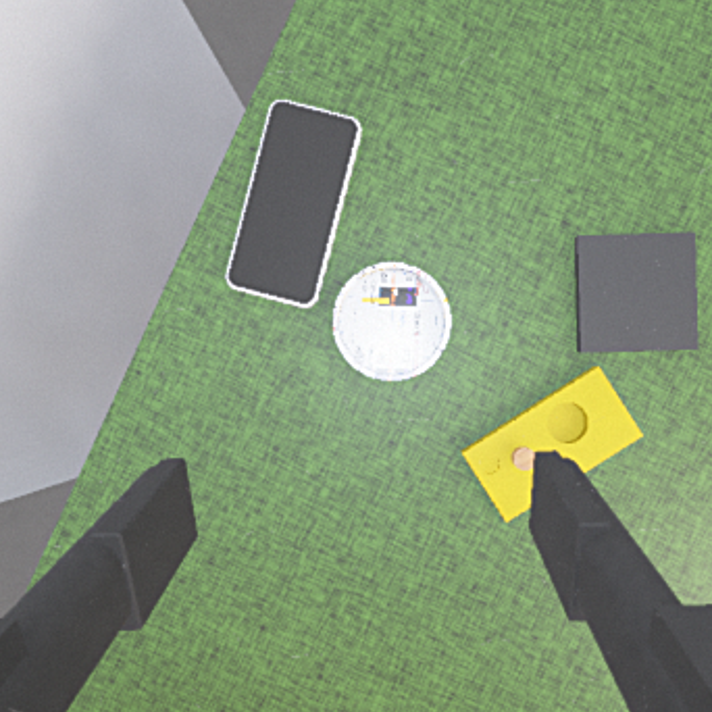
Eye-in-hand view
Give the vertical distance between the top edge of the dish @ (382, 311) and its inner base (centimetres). 1.3cm
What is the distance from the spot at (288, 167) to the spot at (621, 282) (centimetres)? 26.0cm
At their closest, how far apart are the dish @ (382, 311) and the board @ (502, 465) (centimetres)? 6.7cm
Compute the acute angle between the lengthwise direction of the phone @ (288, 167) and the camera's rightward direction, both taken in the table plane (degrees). 75°
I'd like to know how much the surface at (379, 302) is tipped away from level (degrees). 0°
